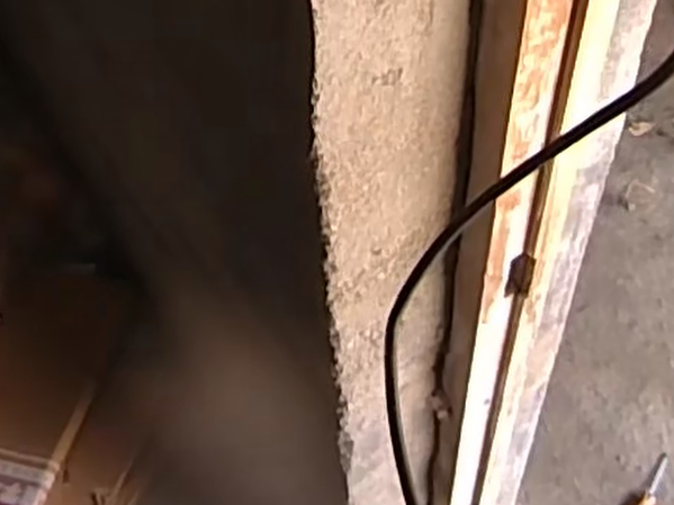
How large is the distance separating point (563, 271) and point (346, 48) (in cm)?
42.3

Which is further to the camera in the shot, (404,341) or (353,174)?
(404,341)

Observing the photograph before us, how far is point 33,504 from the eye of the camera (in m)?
1.37

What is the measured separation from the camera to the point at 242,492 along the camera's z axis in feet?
4.62

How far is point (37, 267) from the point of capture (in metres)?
1.55

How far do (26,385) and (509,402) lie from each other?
0.92 m

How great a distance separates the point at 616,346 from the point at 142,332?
90.6cm

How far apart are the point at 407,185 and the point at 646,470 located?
3.895 ft

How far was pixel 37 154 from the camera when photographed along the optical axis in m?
1.63

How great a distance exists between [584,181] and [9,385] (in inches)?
43.18

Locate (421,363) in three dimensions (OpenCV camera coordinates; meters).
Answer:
(0.072, 0.093, 0.762)

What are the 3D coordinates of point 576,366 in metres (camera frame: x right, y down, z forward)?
(0.455, 0.212, 1.692)

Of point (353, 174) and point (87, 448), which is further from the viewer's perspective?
point (87, 448)

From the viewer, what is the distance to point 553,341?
89.3cm

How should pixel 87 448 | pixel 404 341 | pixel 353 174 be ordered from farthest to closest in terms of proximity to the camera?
pixel 87 448
pixel 404 341
pixel 353 174

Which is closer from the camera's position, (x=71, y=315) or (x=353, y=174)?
(x=353, y=174)

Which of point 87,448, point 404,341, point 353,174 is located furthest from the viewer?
point 87,448

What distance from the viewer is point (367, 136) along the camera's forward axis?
0.49 meters

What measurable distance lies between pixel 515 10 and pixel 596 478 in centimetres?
126.9

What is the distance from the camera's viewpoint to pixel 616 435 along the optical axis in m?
1.60

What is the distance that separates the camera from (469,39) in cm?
47.8

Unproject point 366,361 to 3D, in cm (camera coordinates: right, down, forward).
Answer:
(2.3, 8.4, 69.8)

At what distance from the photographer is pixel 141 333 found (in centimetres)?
154.5
